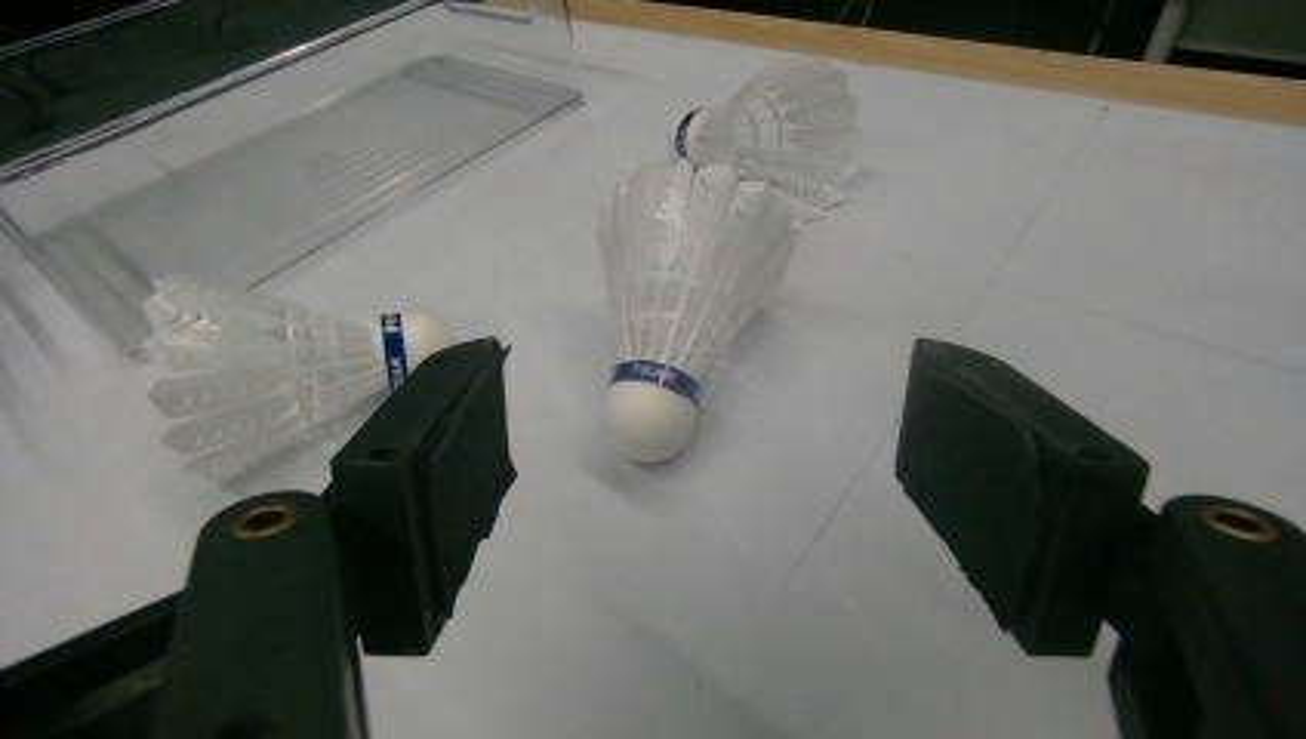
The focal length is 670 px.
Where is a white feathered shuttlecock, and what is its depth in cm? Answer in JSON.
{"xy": [694, 238], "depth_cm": 18.4}
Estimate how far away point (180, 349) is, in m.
0.174
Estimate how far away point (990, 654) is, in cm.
14.2
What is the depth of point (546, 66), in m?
0.407
